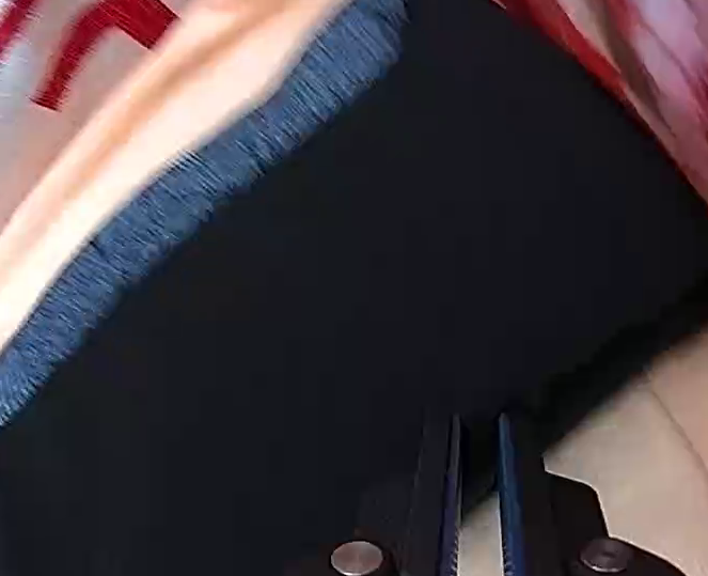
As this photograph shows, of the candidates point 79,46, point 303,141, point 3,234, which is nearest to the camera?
point 303,141

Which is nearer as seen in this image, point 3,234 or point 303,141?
point 303,141

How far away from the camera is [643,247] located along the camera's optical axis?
123 mm

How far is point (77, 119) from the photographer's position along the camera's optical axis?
26.7 centimetres

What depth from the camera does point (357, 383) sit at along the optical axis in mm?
149

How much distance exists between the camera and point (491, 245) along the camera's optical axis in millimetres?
137

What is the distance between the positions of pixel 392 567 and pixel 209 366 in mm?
107

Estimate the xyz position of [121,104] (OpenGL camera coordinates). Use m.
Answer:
(-0.102, 0.076, -0.264)

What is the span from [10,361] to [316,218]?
0.155 m

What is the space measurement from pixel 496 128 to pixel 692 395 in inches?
2.87

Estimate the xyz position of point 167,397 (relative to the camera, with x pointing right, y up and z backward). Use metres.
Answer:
(-0.055, -0.031, -0.185)

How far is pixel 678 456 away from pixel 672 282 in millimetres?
37

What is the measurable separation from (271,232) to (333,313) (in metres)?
0.033

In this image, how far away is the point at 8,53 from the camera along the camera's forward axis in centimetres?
22.7

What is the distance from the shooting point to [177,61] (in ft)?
0.821

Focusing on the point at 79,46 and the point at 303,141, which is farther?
the point at 79,46

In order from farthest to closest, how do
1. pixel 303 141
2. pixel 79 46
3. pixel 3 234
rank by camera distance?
pixel 3 234
pixel 79 46
pixel 303 141

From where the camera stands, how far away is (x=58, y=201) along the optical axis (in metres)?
0.287

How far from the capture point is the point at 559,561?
0.254ft

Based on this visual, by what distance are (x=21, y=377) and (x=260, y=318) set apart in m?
0.126

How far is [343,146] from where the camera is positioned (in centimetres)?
17.0

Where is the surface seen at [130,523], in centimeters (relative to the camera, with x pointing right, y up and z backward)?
(-7.2, -7.3, -19.0)
